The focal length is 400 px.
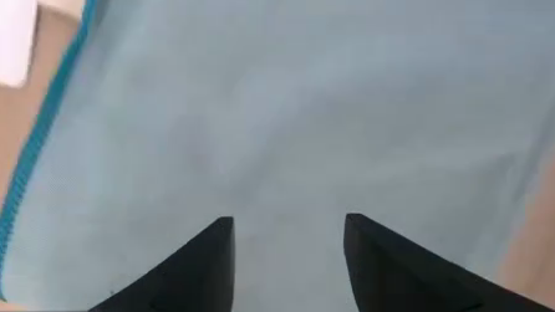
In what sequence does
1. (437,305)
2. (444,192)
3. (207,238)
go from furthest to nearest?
(444,192) → (207,238) → (437,305)

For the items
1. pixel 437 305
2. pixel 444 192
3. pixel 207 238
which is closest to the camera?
pixel 437 305

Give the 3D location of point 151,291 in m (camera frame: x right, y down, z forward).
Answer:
(-0.020, 0.022, 0.063)

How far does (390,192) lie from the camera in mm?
149

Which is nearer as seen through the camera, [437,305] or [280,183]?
[437,305]

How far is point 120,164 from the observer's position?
152 mm

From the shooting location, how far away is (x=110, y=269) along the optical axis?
0.154 m

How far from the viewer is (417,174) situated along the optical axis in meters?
0.148

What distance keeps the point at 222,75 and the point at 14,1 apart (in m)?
0.088

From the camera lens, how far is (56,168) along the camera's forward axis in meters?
0.153

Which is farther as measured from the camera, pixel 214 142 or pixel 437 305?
pixel 214 142

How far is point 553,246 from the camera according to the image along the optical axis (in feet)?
0.486

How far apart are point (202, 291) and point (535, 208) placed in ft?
0.434

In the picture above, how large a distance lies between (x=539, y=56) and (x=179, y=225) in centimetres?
14.2

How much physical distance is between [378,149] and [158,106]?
8.3cm

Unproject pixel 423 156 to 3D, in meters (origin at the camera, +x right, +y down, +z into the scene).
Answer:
(0.052, 0.000, 0.148)

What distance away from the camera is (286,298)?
0.152 m

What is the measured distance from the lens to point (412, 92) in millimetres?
146

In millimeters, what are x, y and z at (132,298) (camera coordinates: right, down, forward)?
(-22, 22, 60)

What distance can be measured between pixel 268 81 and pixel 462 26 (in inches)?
2.75

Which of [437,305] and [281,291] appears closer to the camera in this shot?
[437,305]

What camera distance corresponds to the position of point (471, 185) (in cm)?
14.8

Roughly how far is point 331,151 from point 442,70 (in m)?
0.048
